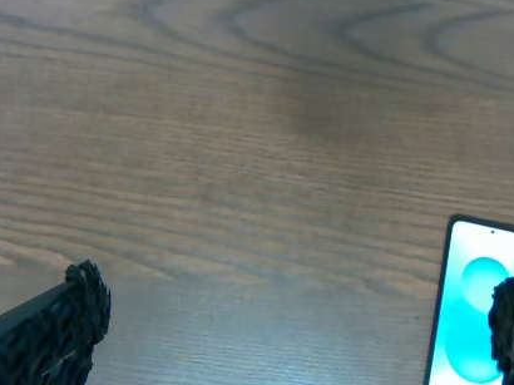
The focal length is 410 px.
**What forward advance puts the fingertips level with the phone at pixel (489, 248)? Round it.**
That'd be 8 in.

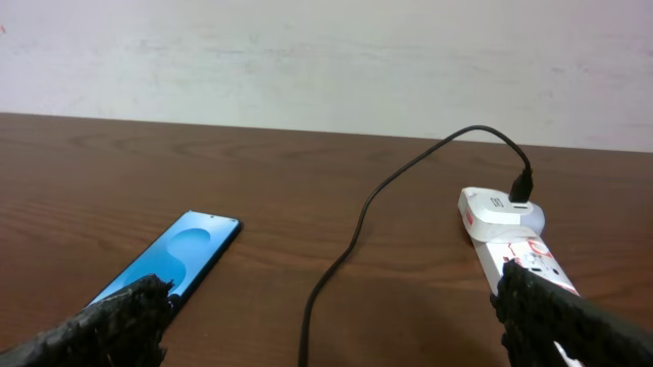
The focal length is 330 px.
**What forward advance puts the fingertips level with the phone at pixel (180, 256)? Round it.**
That'd be 8 in.

